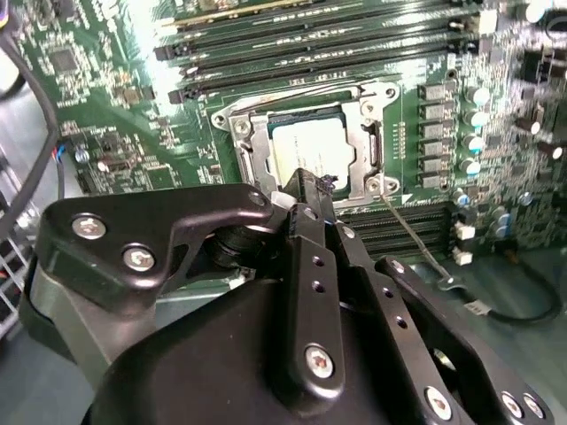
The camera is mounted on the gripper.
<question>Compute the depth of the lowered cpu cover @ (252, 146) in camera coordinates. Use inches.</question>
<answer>Roughly 7.8 inches from the viewpoint.</answer>
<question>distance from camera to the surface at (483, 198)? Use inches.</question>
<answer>It's about 8.6 inches away.</answer>
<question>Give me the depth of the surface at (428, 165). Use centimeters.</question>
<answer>Roughly 20.0 centimeters.</answer>
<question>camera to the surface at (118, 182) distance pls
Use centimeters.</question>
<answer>21.8 centimeters.</answer>
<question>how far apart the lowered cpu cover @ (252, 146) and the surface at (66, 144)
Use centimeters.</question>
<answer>10.2 centimeters or so.</answer>
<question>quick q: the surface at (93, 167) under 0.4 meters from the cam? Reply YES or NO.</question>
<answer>YES.</answer>
